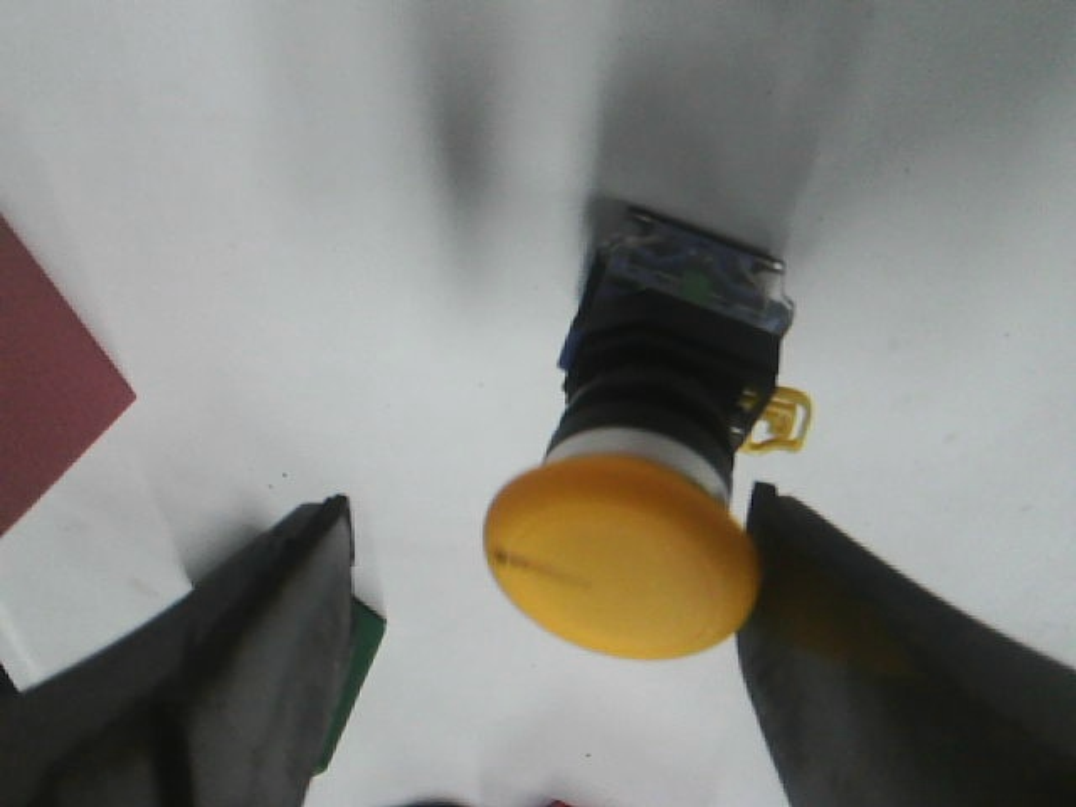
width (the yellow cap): 38 mm
